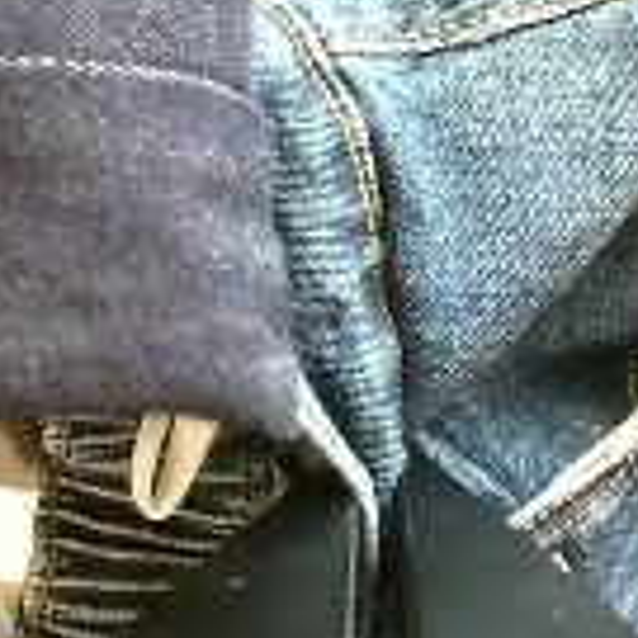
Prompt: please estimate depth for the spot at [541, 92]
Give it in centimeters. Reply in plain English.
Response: The camera is 11.8 centimetres from the spot at [541, 92].

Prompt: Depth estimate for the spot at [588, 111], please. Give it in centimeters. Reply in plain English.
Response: I'd say 11.8 centimetres.

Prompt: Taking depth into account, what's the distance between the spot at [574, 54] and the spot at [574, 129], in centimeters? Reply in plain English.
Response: Estimated: 0.8 centimetres.

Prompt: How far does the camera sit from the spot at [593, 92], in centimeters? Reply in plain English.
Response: The camera is 11.8 centimetres from the spot at [593, 92].

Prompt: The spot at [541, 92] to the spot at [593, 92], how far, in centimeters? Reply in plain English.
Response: Somewhere around 0.6 centimetres.

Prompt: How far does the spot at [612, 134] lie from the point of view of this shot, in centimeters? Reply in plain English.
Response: Maybe 11.8 centimetres.

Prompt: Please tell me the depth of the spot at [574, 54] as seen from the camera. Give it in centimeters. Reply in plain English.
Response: Maybe 11.8 centimetres.

